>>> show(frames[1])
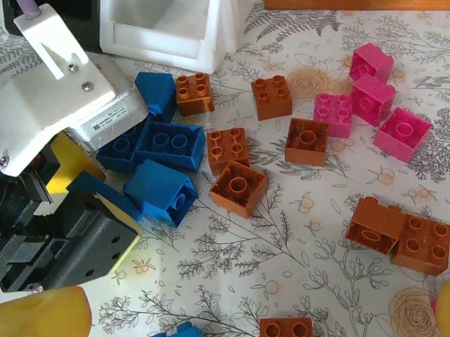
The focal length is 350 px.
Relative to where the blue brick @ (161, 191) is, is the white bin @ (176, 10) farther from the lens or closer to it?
Farther
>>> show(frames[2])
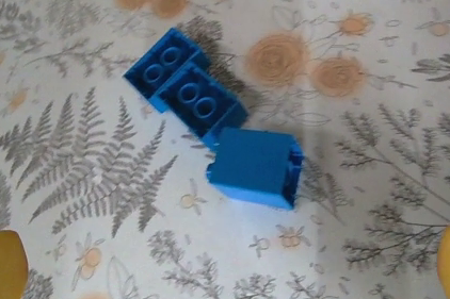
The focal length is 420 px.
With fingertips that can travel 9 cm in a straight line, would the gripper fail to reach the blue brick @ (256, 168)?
Yes
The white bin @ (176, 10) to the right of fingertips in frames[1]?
No
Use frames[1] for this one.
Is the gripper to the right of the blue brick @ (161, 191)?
Yes
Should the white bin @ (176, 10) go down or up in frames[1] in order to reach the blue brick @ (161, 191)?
Down
